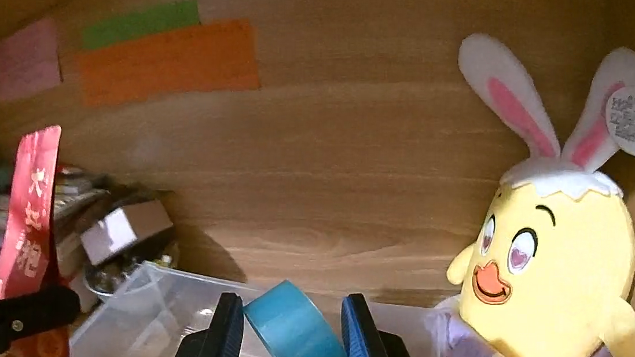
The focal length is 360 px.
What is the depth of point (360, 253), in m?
0.354
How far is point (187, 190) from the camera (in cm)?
36.5
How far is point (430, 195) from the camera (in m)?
0.308
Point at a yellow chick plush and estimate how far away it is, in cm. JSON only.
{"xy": [547, 272], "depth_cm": 17.1}
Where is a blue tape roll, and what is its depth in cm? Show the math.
Location: (287, 322)
Edge pixels: (271, 355), (323, 317)
Span in pixels = √((323 - 271)² + (355 - 317)²) = 64 px
Real span ≈ 2.0 cm
Distance = focal length · real span / span in pixels = 360 · 2.0 / 64 = 11.2 cm
